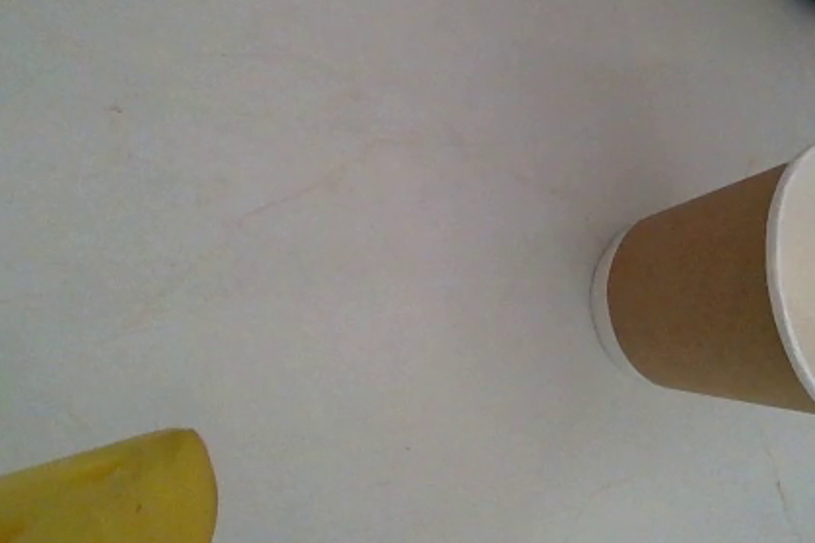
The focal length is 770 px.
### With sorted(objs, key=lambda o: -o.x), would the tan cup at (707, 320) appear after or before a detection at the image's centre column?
Before.

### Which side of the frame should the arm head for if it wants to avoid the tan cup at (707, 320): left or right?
Left.

